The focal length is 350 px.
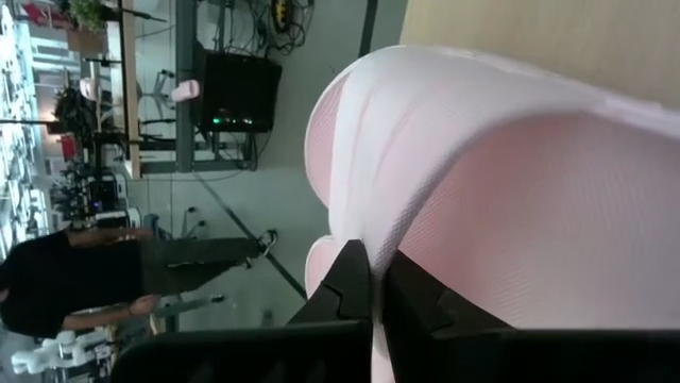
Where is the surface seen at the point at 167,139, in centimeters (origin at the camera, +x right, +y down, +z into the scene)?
(-129.0, -40.4, 251.4)

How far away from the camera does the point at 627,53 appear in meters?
0.122

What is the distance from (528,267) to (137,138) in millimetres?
2343

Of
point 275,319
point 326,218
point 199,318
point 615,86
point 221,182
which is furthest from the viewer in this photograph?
point 199,318

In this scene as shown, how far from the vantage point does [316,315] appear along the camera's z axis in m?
0.062

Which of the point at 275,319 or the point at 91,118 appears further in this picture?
the point at 275,319

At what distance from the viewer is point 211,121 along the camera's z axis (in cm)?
210.7

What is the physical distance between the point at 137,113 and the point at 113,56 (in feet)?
1.218

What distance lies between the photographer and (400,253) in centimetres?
9.5

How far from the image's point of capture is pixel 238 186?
9.556 feet

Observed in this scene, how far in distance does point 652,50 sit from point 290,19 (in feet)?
7.274

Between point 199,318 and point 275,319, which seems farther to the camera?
point 199,318

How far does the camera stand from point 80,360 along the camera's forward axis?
2703mm

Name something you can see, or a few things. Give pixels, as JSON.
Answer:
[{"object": "held slide", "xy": [510, 182]}]

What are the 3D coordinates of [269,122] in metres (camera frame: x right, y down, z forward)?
(-0.499, -0.489, 2.334)

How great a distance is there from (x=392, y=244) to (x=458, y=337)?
1.58 inches

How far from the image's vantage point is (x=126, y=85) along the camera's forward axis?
6.354ft

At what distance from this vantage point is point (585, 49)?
0.131m
